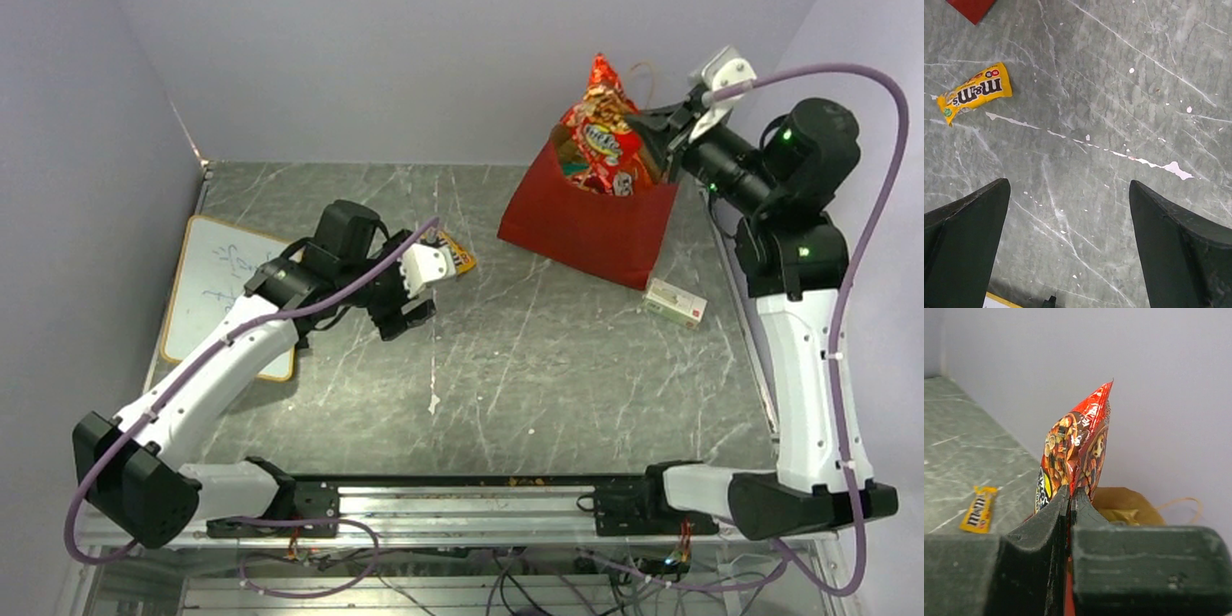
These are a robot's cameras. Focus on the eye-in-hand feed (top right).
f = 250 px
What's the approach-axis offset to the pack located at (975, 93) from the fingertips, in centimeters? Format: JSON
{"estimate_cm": 23.3}

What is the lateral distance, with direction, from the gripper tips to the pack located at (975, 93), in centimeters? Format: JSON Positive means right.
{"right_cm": -16.2}

